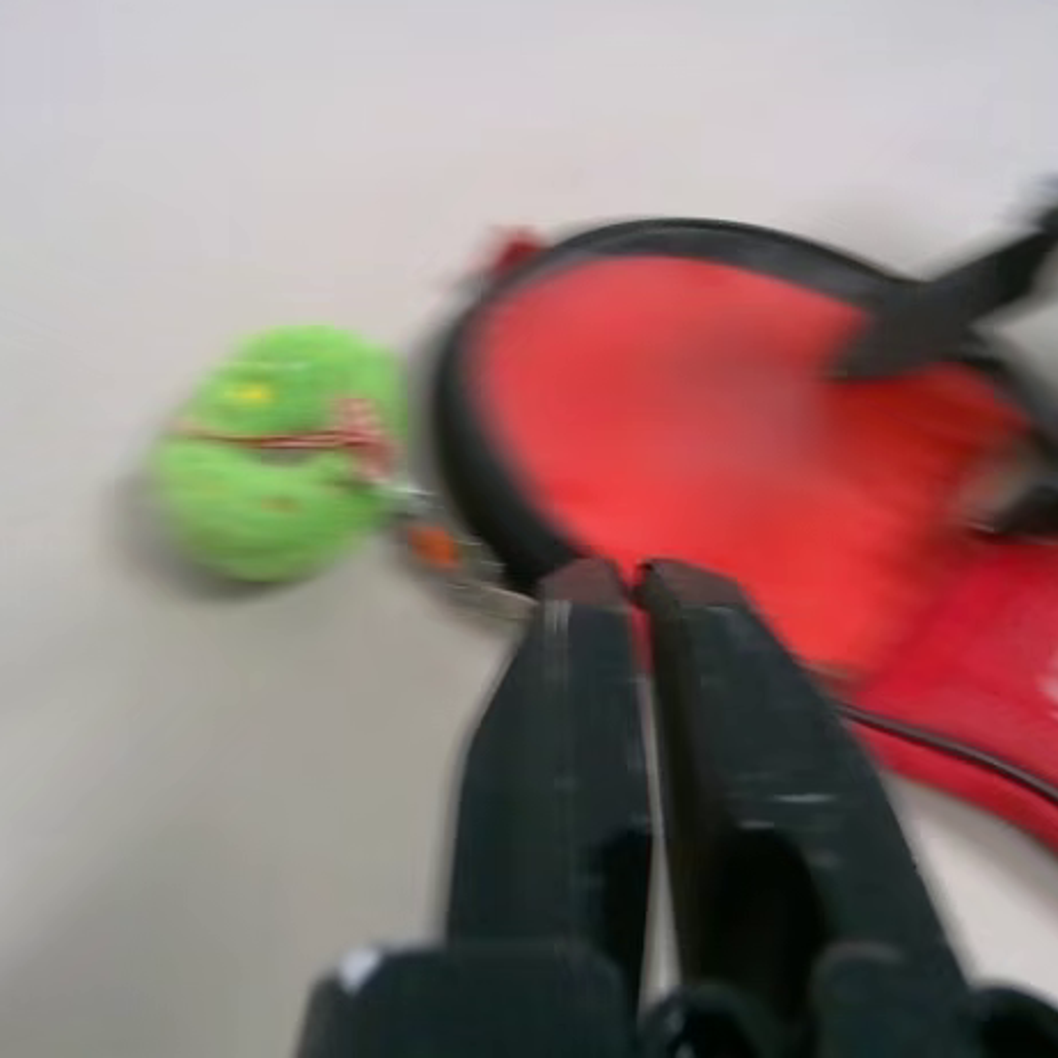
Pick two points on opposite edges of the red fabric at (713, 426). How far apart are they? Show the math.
Actual size ≈ 14.3 cm
Edges: (487, 316), (963, 548)
Apparent size = sqrt((963 - 487)^2 + (548 - 316)^2) = 530 px
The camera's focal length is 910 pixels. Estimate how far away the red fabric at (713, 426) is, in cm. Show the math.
Depth = focal length * actual size / apparent size = 910 * 14.3 / 530 = 24.6 cm
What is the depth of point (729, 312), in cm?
28.2
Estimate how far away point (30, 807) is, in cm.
17.1
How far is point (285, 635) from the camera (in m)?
0.20
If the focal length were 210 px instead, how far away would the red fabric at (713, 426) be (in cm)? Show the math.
Depth = focal length * actual size / apparent size = 210 * 14.3 / 530 = 5.7 cm
